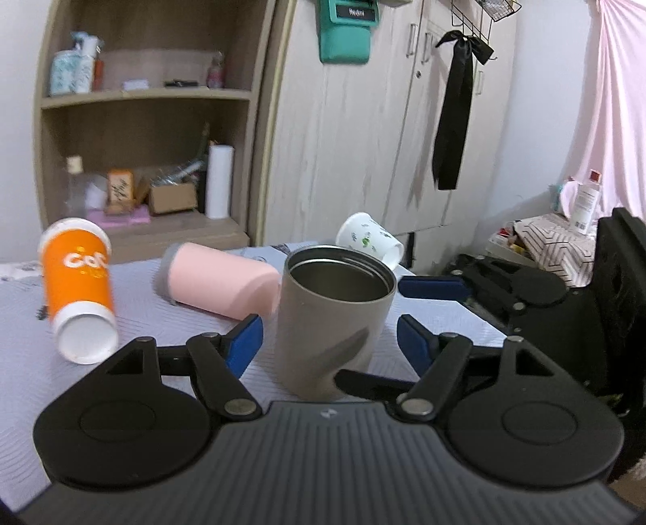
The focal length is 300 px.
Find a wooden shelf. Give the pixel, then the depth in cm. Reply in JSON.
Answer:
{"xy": [141, 161], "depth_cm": 72.8}

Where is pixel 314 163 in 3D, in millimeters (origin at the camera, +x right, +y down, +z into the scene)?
(-28, -196, 680)

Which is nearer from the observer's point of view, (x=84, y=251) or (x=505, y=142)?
(x=84, y=251)

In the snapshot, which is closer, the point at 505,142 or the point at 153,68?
the point at 153,68

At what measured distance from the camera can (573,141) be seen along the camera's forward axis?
905 millimetres

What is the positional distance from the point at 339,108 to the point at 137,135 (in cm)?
56.5

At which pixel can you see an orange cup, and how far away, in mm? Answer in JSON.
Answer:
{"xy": [79, 286], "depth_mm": 183}

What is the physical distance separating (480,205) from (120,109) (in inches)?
58.83

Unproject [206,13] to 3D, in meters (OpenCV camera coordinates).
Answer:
(-0.341, -0.671, 0.614)

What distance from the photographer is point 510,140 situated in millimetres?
1158

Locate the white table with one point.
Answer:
[24,323]

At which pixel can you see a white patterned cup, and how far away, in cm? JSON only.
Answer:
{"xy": [370, 238], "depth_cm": 42.3}

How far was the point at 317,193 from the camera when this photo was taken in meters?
0.721

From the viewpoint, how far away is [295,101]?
0.582m

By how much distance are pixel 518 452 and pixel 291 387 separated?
0.642 ft

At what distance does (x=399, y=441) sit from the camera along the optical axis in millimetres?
46

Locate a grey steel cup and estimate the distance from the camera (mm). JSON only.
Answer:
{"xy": [331, 323], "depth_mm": 175}

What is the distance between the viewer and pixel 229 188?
72.1 cm

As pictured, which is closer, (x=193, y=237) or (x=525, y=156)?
(x=193, y=237)

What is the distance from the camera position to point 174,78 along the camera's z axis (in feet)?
2.205

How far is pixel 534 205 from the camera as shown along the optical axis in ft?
3.664

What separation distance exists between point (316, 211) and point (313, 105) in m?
0.259

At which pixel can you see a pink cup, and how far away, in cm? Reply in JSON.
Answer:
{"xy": [218, 282], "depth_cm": 26.5}
